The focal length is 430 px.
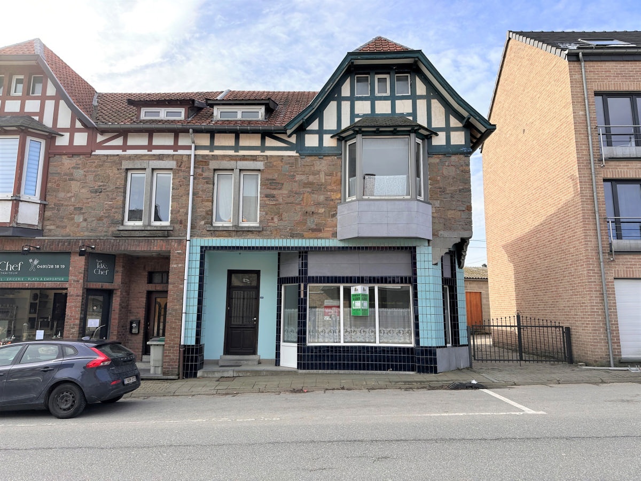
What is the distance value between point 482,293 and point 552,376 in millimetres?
15298

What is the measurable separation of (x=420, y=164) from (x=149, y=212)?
8.22 metres

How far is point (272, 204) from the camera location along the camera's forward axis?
13016 mm

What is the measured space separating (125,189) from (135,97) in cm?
471

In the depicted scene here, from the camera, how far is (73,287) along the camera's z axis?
12609 mm

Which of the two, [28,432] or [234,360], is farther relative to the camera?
[234,360]

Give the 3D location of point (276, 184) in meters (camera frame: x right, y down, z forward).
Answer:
(-1.33, -1.69, 13.11)

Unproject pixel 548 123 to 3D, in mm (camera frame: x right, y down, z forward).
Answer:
(8256, -4239, 15688)

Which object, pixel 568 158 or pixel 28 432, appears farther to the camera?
pixel 568 158

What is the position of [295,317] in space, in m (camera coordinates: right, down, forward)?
(-0.75, 2.32, 13.04)

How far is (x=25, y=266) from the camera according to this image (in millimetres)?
12734

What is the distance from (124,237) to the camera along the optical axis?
506 inches

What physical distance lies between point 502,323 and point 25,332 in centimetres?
1809

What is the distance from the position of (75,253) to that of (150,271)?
2.34 m

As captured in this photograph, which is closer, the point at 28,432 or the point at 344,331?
the point at 28,432

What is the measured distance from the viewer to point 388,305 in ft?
41.5

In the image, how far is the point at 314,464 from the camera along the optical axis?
5.22 m

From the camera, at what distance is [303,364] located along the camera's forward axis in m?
12.4

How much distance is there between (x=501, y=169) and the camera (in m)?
20.5

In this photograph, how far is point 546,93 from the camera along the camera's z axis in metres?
15.8

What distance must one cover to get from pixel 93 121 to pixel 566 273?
15870 mm
